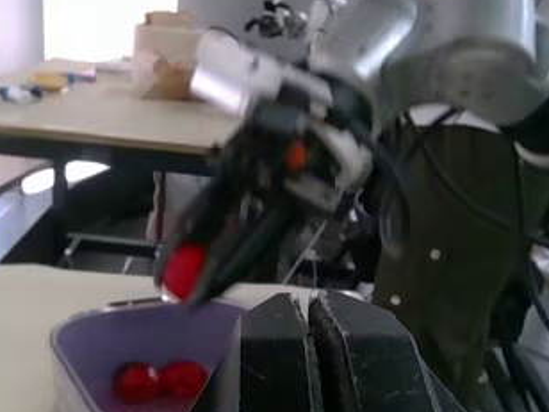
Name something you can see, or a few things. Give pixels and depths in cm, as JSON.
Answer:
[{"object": "glossy red pinched cherry", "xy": [188, 270], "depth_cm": 34.3}]

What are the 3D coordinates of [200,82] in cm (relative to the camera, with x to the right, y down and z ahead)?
(-3.5, -5.7, 33.2)

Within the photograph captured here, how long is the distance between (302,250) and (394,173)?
0.073 meters

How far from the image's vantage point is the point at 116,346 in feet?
1.511

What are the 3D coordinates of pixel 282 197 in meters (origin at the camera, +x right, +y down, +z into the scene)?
(0.003, -0.003, 0.319)

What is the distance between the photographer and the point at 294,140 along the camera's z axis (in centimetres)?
31.0

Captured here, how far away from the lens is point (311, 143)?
0.313m

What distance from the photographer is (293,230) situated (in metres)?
0.325

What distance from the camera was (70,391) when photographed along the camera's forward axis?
36.7 cm

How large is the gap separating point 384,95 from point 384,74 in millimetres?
11

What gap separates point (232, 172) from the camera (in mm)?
324

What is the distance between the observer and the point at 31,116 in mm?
1335

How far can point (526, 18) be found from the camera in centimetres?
36.7
